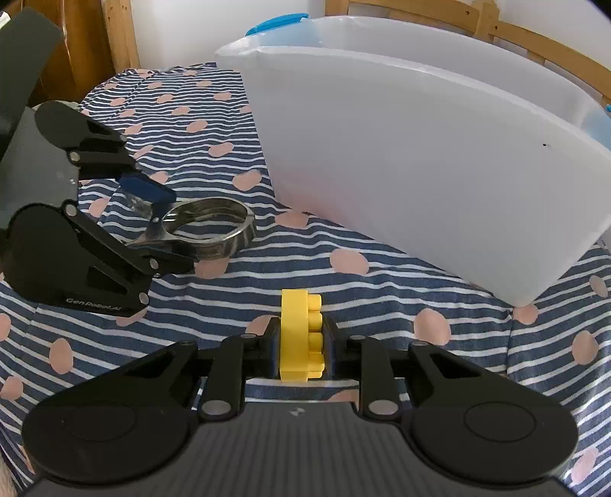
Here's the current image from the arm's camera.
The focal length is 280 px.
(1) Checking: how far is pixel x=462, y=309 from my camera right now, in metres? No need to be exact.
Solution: 0.16 metres.
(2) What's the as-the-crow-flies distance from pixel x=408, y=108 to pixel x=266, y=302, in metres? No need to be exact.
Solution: Roughly 0.14 metres.
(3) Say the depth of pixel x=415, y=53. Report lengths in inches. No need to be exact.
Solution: Roughly 8 inches from the viewpoint.
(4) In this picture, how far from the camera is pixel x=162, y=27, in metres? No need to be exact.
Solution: About 0.40 metres from the camera.
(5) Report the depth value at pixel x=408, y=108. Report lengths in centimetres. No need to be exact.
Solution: Close to 11 centimetres.
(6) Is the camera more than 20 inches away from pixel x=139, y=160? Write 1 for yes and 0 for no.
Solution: 0
